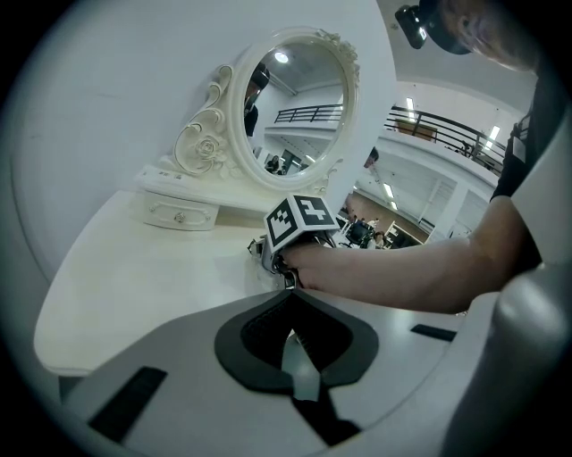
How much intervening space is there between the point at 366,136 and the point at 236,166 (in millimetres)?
792

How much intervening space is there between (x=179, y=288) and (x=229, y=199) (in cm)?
24.0

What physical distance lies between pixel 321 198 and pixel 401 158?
3.060 m

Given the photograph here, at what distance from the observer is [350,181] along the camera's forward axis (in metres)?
0.841

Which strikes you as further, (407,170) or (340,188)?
(407,170)

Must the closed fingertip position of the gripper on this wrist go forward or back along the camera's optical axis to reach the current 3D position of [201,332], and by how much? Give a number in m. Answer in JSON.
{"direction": "back", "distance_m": 0.060}

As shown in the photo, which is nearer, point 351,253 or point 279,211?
point 351,253

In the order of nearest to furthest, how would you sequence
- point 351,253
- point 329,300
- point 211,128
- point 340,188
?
point 329,300
point 351,253
point 211,128
point 340,188

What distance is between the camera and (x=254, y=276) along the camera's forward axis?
27.8 cm

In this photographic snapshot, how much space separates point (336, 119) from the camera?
322.5 cm

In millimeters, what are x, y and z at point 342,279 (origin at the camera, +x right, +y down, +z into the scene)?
(67, 65, 151)

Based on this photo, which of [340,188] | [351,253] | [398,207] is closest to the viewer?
[351,253]

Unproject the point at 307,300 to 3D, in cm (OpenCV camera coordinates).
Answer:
(1.4, 5.1, 8.6)

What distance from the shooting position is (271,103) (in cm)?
413.8

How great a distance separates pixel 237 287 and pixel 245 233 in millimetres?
204

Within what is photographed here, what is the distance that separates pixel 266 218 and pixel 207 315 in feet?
0.536

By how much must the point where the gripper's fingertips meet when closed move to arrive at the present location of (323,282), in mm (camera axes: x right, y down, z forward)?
(39, 20, 56)

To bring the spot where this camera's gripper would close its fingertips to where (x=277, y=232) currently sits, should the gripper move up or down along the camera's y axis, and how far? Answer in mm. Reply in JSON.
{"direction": "up", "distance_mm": 45}

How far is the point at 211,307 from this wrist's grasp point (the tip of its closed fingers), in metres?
0.159

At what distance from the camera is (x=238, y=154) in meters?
0.368

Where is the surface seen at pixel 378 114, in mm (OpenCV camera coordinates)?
(592, -733, 630)

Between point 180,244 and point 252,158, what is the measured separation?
12.61 inches

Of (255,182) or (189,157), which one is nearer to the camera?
(189,157)

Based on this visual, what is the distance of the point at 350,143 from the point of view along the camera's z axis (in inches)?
23.40

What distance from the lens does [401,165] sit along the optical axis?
231.9 cm

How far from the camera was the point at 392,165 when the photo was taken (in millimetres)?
2654

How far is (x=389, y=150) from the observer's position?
209.4 centimetres
